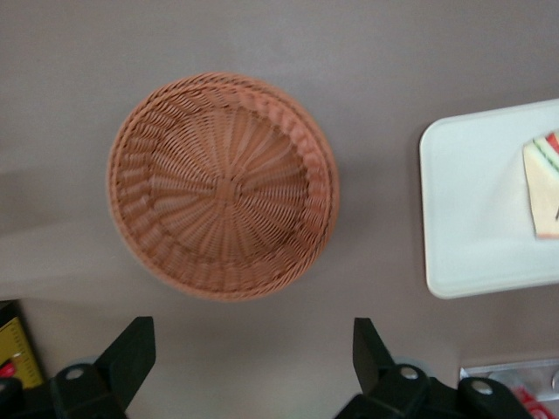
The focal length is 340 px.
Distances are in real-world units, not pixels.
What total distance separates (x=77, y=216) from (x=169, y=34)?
0.289 metres

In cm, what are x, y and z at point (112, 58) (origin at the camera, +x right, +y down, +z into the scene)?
(-21.8, -20.1, 43.2)

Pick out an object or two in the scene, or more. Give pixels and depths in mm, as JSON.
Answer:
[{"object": "basket", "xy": [223, 186], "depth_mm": 466}, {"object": "tray", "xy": [467, 218], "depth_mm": 484}, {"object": "sandwich", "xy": [542, 183], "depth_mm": 467}]

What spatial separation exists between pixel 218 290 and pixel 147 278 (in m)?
0.131

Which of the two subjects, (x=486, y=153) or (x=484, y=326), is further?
(x=484, y=326)

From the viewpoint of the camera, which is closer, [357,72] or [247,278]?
[357,72]

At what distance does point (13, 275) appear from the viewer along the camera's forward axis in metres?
0.523

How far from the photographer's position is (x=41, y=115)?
0.454 meters

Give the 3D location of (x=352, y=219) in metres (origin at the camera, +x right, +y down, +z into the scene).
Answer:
(0.102, 0.008, 0.489)

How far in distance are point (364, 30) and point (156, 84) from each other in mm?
274

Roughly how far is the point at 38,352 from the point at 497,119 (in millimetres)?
786

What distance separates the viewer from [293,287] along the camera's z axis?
521 millimetres

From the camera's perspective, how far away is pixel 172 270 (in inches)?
18.44

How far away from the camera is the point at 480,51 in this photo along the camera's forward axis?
0.424 meters

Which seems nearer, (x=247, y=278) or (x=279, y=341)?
(x=247, y=278)

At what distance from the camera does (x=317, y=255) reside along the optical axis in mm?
442

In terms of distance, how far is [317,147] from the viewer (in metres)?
0.401

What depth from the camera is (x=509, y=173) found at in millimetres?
465
